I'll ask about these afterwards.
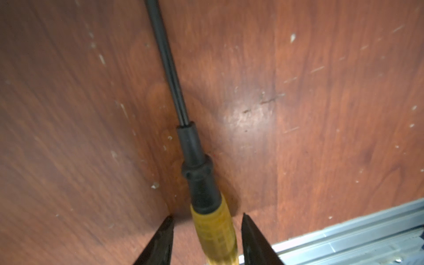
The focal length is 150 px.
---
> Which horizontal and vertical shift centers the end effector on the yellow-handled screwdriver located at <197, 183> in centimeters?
Left: 0.6 centimeters / up: 3.6 centimeters.
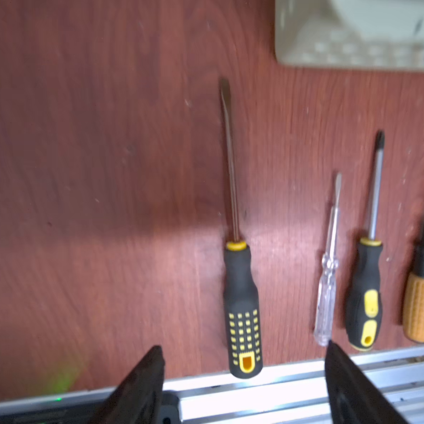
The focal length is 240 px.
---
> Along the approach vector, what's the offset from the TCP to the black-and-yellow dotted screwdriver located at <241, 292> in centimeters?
6.2 centimeters.
